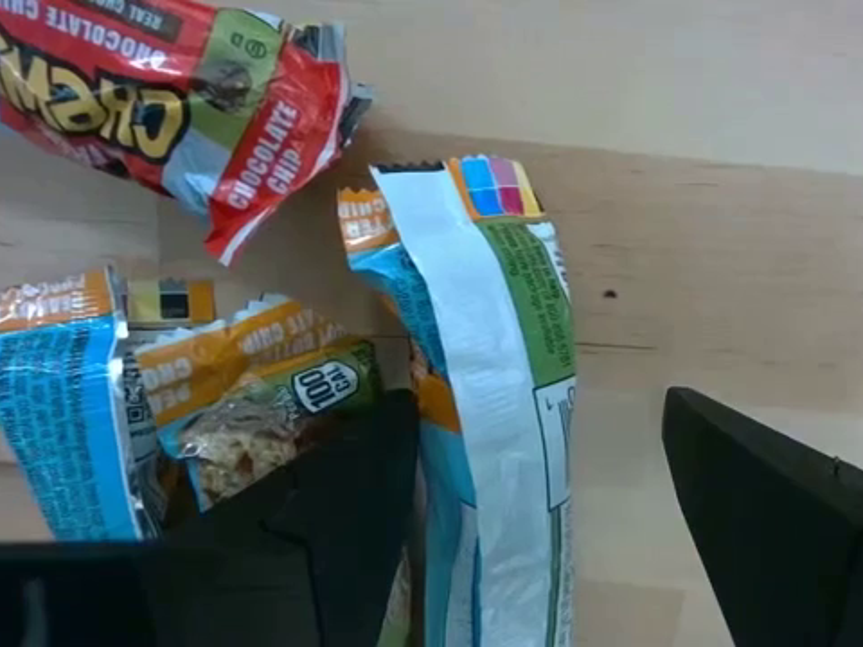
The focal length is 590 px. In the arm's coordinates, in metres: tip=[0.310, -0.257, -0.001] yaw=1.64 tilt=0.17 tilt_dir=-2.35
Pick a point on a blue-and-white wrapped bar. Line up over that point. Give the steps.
Blue-and-white wrapped bar: at (493, 414)
Where the gripper would land: (555, 420)
Offset right in the picture: about -0.008 m
Offset up in the picture: about 0.011 m
Picture right, in the arm's axes = (cos(yaw), sin(yaw)) = (cos(1.64), sin(1.64)) = (-0.069, 0.998)
Picture up, in the arm's axes = (-sin(yaw), cos(yaw)) = (-0.998, -0.069)
Move = offset right * picture right + offset up * picture up = -0.008 * (-0.069, 0.998) + 0.011 * (-0.998, -0.069) = (-0.010, -0.009) m
Goal = tip + move = (0.310, -0.257) + (-0.010, -0.009) = (0.300, -0.266) m
Length of the move = sqrt((-0.010)^2 + (-0.009)^2) = 0.013 m
Lined up before moving (within 0.02 m)? 0.013 < 0.02, so yes
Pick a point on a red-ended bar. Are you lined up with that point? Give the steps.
Red-ended bar: at (162, 90)
Where the gripper would land: (555, 420)
Offset right in the picture: about -0.054 m
Offset up in the picture: about 0.056 m
Picture right, in the arm's axes = (cos(yaw), sin(yaw)) = (cos(1.64), sin(1.64)) = (-0.069, 0.998)
Picture up, in the arm's axes = (-sin(yaw), cos(yaw)) = (-0.998, -0.069)
Move = offset right * picture right + offset up * picture up = -0.054 * (-0.069, 0.998) + 0.056 * (-0.998, -0.069) = (-0.052, -0.058) m
Goal = tip + move = (0.310, -0.257) + (-0.052, -0.058) = (0.258, -0.315) m
Length of the move = sqrt((-0.052)^2 + (-0.058)^2) = 0.078 m
Lined up (within 0.02 m)? 0.078 >= 0.02, so no
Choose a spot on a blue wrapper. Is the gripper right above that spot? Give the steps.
Blue wrapper: at (62, 405)
Where the gripper would land: (555, 420)
Offset right in the picture: about -0.081 m
Offset up in the picture: about 0.008 m
Picture right, in the arm's axes = (cos(yaw), sin(yaw)) = (cos(1.64), sin(1.64)) = (-0.069, 0.998)
Picture up, in the arm's axes = (-sin(yaw), cos(yaw)) = (-0.998, -0.069)
Move = offset right * picture right + offset up * picture up = -0.081 * (-0.069, 0.998) + 0.008 * (-0.998, -0.069) = (-0.002, -0.081) m
Goal = tip + move = (0.310, -0.257) + (-0.002, -0.081) = (0.308, -0.338) m
Length of the move = sqrt((-0.002)^2 + (-0.081)^2) = 0.081 m
Lined up (within 0.02 m)? 0.081 >= 0.02, so no
